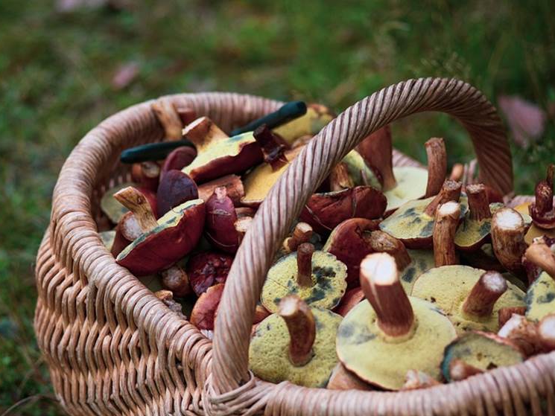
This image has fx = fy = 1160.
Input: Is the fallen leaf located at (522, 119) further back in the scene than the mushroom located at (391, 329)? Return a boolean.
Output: true
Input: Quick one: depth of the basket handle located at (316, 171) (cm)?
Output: around 74.9 cm
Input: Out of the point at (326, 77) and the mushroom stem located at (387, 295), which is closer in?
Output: the mushroom stem located at (387, 295)
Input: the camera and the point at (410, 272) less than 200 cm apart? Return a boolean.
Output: true
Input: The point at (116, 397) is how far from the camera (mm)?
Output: around 855 mm
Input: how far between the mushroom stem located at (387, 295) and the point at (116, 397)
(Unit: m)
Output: around 0.241 m
